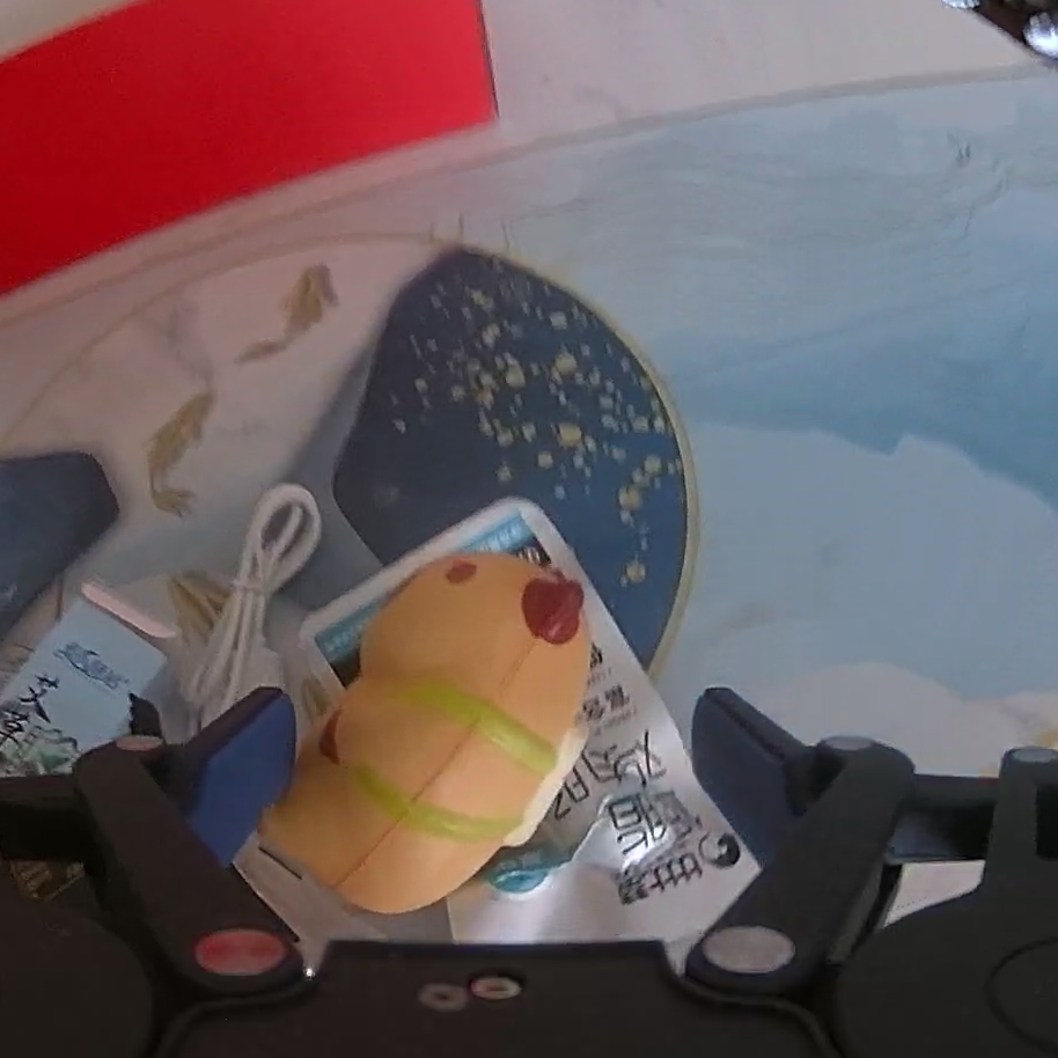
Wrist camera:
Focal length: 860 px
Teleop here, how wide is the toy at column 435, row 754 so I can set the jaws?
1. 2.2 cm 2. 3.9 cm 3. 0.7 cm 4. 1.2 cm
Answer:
2
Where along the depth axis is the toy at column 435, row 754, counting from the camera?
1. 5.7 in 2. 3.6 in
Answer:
1
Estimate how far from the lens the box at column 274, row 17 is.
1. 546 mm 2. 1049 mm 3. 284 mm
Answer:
3
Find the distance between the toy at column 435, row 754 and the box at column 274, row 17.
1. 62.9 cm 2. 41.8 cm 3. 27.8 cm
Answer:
3
